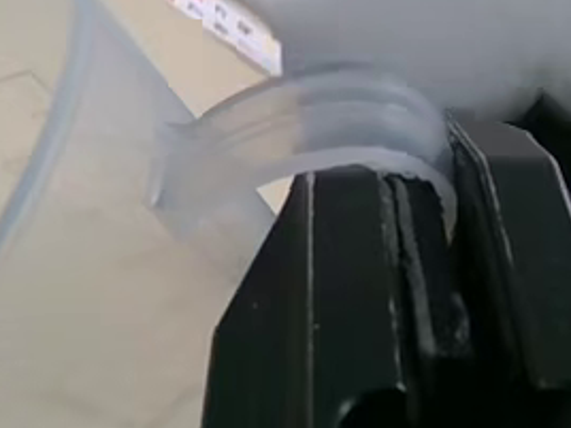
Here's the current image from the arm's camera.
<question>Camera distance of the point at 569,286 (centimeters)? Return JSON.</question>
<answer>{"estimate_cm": 6.2}</answer>
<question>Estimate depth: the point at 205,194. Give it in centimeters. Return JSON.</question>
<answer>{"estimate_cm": 8.8}</answer>
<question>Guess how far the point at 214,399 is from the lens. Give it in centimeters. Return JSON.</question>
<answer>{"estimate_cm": 6.3}</answer>
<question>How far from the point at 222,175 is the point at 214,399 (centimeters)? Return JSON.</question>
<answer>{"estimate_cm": 3.0}</answer>
